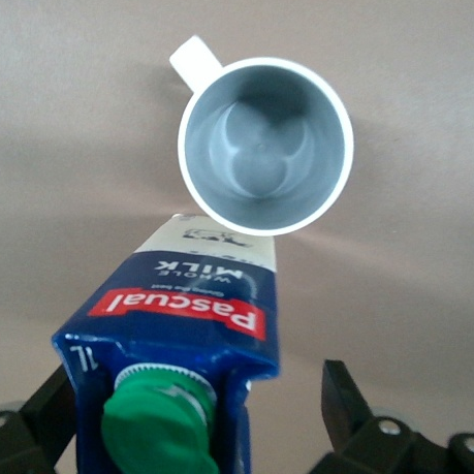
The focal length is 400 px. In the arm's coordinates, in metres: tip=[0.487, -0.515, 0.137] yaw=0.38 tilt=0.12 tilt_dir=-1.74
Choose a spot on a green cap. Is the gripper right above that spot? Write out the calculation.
Green cap: pixel (158, 417)
Spot straight below the gripper: (229, 278)
Offset right in the image ≈ -0.006 m
Offset up in the image ≈ 0.023 m, after correcting for the viewing angle (in raw pixels, the point is below the landing spot)
Image right, in the arm's axes = (cos(yaw), sin(yaw)) = (cos(0.38), sin(0.38)) = (0.929, 0.371)
Image up, in the arm's axes = (-sin(yaw), cos(yaw)) = (-0.371, 0.929)
Move = offset right * image right + offset up * image up = -0.006 * (0.929, 0.371) + 0.023 * (-0.371, 0.929) = (-0.014, 0.019) m
Goal = tip + move = (0.487, -0.515) + (-0.014, 0.019) = (0.473, -0.496) m
Length of the move = sqrt((-0.014)^2 + 0.019^2) = 0.024 m
Lined up (within 0.02 m)? 0.024 >= 0.02, so no
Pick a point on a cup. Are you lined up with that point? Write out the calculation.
Cup: pixel (265, 143)
Spot straight below the gripper: (229, 278)
Offset right in the image ≈ 0.028 m
Offset up in the image ≈ 0.099 m
Image right, in the arm's axes = (cos(yaw), sin(yaw)) = (cos(0.38), sin(0.38)) = (0.929, 0.371)
Image up, in the arm's axes = (-sin(yaw), cos(yaw)) = (-0.371, 0.929)
Move = offset right * image right + offset up * image up = 0.028 * (0.929, 0.371) + 0.099 * (-0.371, 0.929) = (-0.011, 0.102) m
Goal = tip + move = (0.487, -0.515) + (-0.011, 0.102) = (0.476, -0.413) m
Length of the move = sqrt((-0.011)^2 + 0.102^2) = 0.103 m
Lined up (within 0.02 m)? 0.103 >= 0.02, so no
